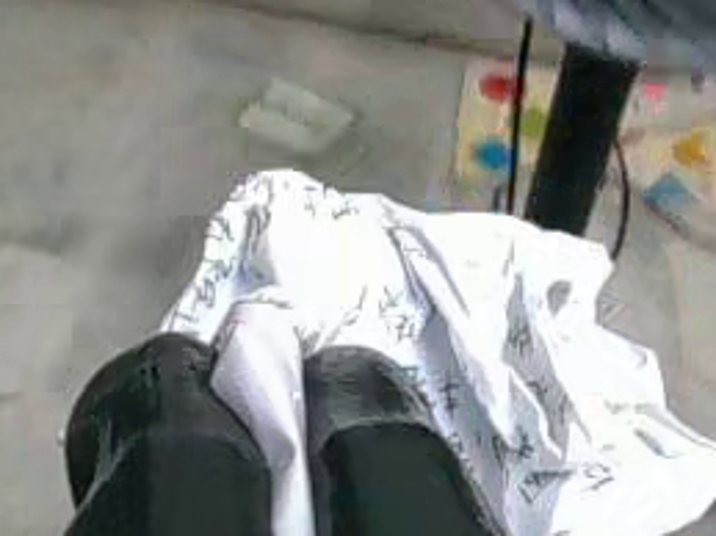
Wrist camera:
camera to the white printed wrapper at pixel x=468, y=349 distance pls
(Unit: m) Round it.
0.11 meters

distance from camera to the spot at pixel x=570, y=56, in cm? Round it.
60 centimeters

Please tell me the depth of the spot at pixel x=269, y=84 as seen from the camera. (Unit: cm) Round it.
128 centimeters

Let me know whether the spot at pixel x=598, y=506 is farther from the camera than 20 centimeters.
no

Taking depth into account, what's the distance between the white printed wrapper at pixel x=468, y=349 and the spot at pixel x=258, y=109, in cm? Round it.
115 centimeters

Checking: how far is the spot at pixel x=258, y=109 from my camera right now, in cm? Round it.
124 centimeters

